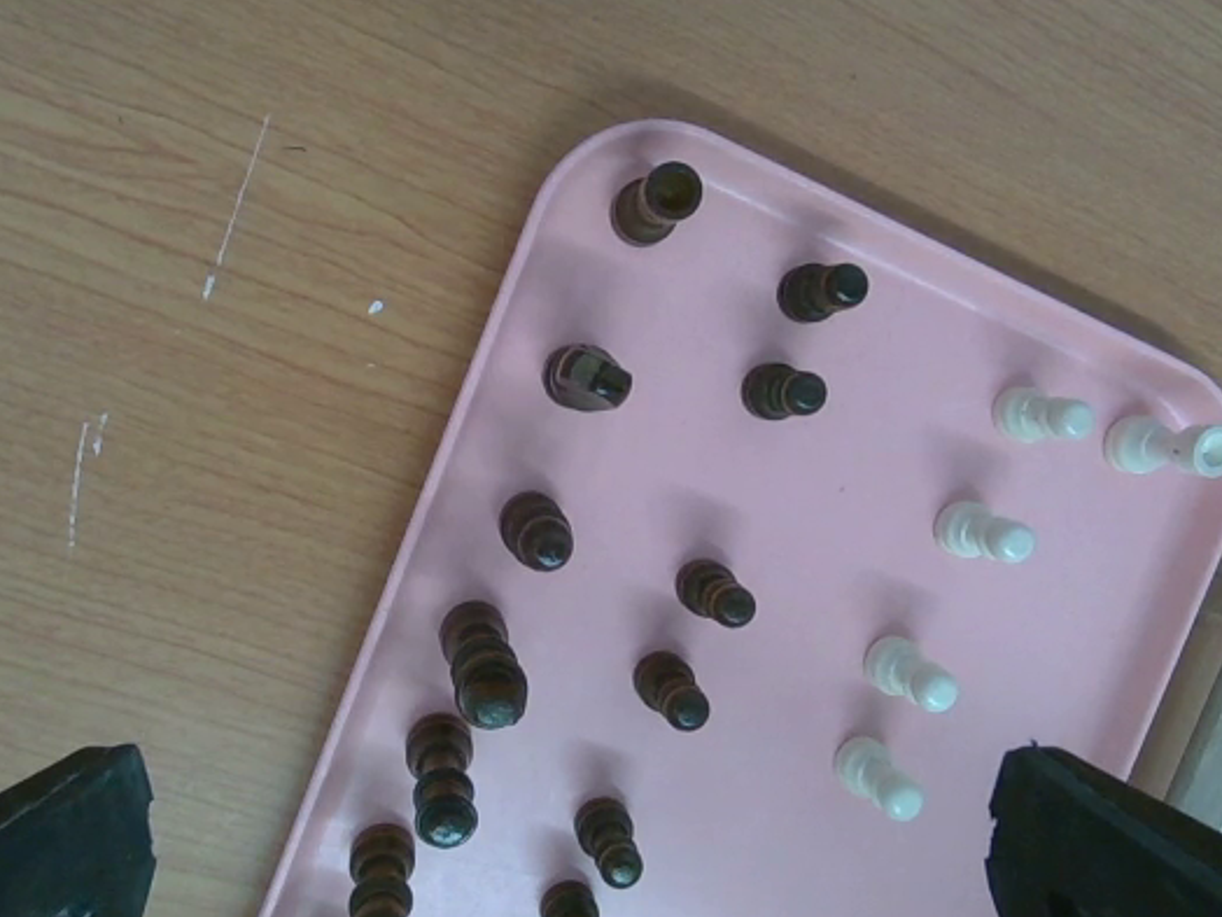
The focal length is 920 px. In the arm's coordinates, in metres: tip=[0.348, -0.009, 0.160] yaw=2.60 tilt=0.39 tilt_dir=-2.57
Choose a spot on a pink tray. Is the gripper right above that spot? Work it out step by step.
Pink tray: at (789, 908)
Where the gripper would land: (472, 563)
Gap right in the image ≈ 0.091 m
Gap up in the image ≈ -0.105 m
Image right, in the arm's axes = (cos(yaw), sin(yaw)) = (cos(2.60), sin(2.60)) = (-0.857, 0.516)
Image up, in the arm's axes = (-sin(yaw), cos(yaw)) = (-0.516, -0.857)
Move = gap right × image right + gap up × image up = 0.091 × (-0.857, 0.516) + (-0.105) × (-0.516, -0.857) = (-0.024, 0.137) m
Goal = tip + move = (0.348, -0.009) + (-0.024, 0.137) = (0.324, 0.128) m
Length of the move = √((-0.024)² + 0.137²) = 0.139 m
Lined up (within 0.02 m)? 0.139 ≥ 0.02, so no
